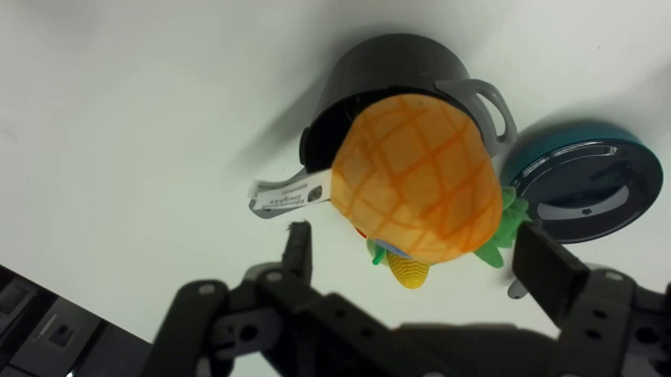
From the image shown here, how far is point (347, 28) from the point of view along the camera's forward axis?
0.28 meters

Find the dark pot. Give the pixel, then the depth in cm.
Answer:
[401, 63], 22.6 cm

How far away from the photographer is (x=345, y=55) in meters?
0.28

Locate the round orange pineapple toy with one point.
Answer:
(420,178)

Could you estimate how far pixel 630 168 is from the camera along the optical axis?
0.29 metres

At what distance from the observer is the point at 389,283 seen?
478 mm

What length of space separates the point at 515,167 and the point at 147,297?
518 millimetres

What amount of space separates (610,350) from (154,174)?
0.41 m

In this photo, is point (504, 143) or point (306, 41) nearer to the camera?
point (504, 143)

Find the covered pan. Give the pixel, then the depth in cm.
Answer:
(582, 183), 30.4 cm

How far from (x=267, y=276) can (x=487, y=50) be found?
9.68 inches

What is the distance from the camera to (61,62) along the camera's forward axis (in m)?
0.33

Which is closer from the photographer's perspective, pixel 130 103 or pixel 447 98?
pixel 447 98

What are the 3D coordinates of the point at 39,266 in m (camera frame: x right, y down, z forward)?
(-0.412, 0.107, 0.535)

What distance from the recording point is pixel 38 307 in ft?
5.05

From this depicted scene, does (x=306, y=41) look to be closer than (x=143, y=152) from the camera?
Yes

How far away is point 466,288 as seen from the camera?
46.9 cm

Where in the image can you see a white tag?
(301, 191)

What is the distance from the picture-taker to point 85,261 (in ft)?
1.69

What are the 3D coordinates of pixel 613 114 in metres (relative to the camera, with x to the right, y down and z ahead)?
(0.217, -0.059, 0.302)

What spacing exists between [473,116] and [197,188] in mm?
293
